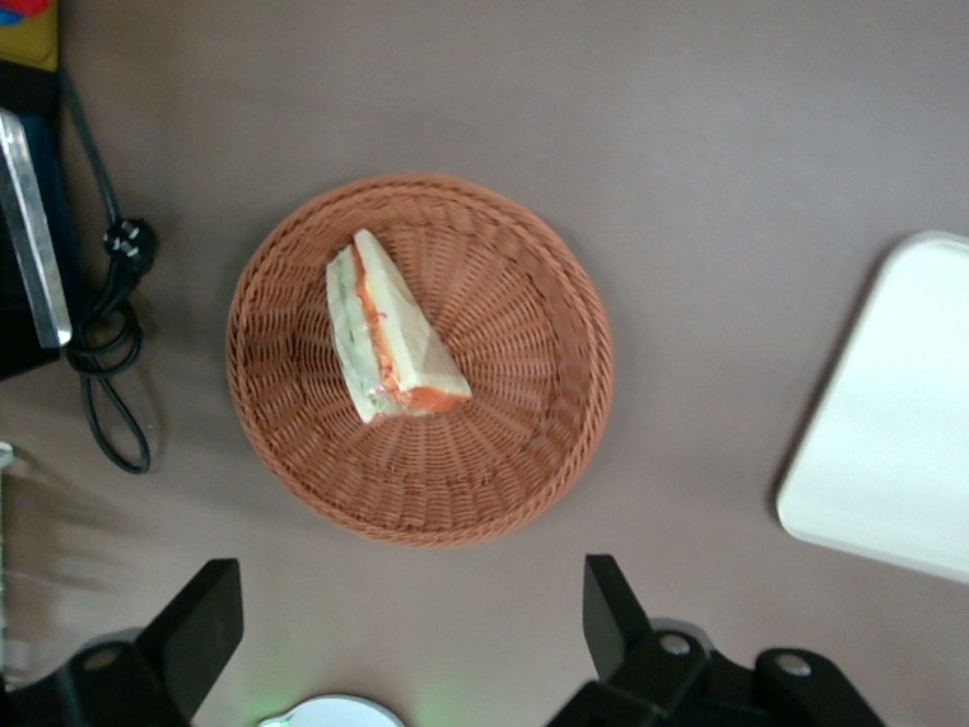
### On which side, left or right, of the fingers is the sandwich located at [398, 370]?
left

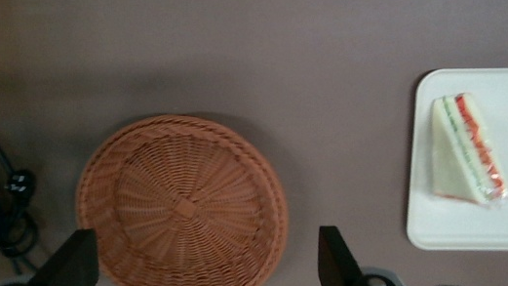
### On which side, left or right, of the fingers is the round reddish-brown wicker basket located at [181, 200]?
left

